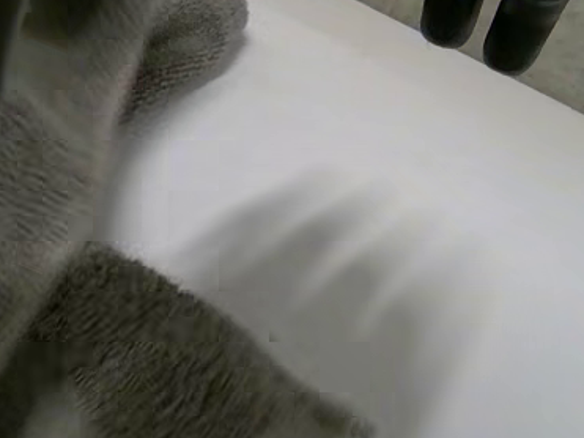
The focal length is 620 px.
> Which of point [581, 159] and point [576, 385] is at the greater distance from the camera?
point [581, 159]
> Which is closer to the camera if you compare point [394, 199] and point [380, 107]?
point [394, 199]
> Depth reading at point [411, 317] (inches)?
11.0
> What distance separates point [380, 107] from point [411, 317] (inches)?
7.1
> Judging from the image, how far is point [394, 199] from point [581, 159] (inches)?
8.1
> Check: point [410, 109] nearer than 8 inches to camera?
no
> how far away is point [488, 174] from the camera in this shot
Use inches.
15.6
> Give the 3D distance separating point [488, 174] and point [410, 109]. Use inches.
2.9
